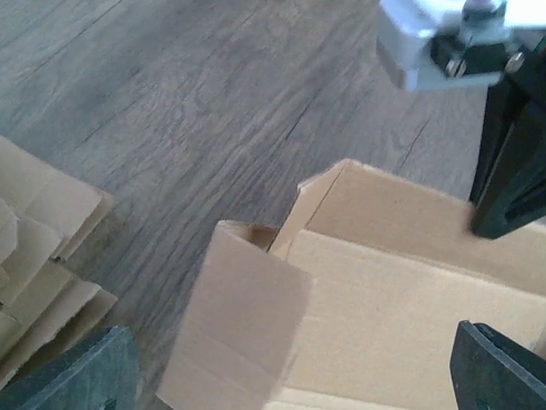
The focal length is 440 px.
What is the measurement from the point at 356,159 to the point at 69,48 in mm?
293

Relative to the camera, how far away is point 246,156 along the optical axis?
0.380 m

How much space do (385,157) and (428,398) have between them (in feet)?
0.691

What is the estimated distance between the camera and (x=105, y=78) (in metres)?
0.405

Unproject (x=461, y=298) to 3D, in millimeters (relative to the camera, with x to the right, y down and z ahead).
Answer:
(109, 54, 247)

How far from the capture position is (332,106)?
415 millimetres

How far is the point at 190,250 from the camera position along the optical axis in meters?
0.336

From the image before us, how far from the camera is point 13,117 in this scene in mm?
377

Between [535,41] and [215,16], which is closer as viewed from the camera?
[535,41]

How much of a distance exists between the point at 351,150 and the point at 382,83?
9.3 cm

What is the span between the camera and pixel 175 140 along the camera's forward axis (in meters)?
0.381

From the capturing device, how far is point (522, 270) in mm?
245

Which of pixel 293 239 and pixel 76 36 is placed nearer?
pixel 293 239

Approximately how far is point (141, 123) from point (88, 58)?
9.5cm

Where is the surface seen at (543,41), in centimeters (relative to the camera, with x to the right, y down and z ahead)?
(10.2, -6.2, 15.7)

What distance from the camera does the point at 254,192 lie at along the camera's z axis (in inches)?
14.32

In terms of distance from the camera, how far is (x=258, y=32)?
451 millimetres

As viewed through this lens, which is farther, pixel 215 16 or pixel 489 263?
pixel 215 16

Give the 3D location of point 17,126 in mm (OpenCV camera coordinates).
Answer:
(-217, -67, 373)

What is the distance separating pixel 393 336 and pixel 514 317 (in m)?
0.079

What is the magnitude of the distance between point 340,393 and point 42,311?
0.202 m

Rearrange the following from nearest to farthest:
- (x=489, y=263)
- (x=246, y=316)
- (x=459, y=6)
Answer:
(x=459, y=6), (x=246, y=316), (x=489, y=263)

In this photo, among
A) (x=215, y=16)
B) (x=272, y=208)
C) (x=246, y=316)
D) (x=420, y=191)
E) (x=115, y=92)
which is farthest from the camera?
(x=215, y=16)
